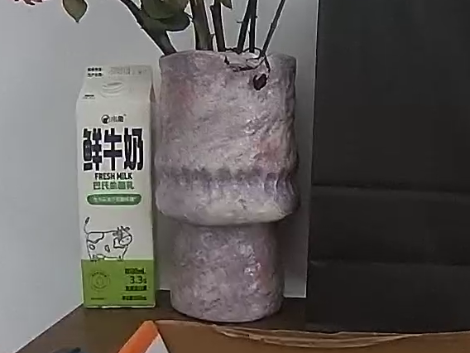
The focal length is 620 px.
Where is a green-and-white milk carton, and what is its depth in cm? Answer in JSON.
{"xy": [117, 188], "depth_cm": 56.7}
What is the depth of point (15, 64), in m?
0.664
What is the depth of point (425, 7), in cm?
50.5
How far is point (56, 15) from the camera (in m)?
0.649
